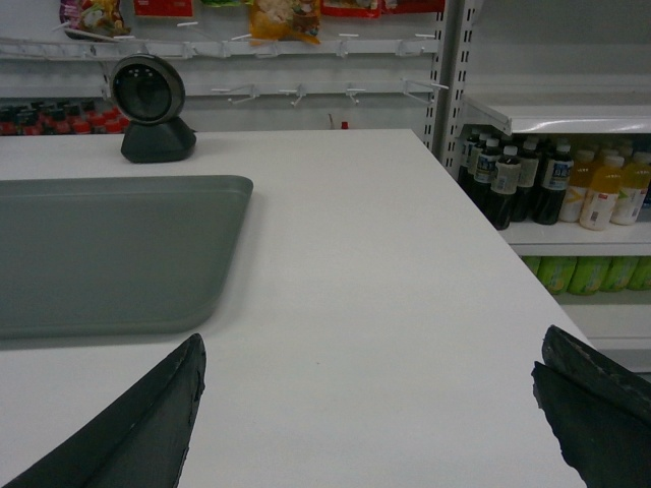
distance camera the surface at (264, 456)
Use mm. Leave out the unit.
194
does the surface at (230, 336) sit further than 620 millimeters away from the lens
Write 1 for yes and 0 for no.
0
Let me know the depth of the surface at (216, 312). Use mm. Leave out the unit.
289
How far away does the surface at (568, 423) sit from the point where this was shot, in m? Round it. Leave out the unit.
0.09
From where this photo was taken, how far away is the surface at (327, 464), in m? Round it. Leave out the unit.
0.19
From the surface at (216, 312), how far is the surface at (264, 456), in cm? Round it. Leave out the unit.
12
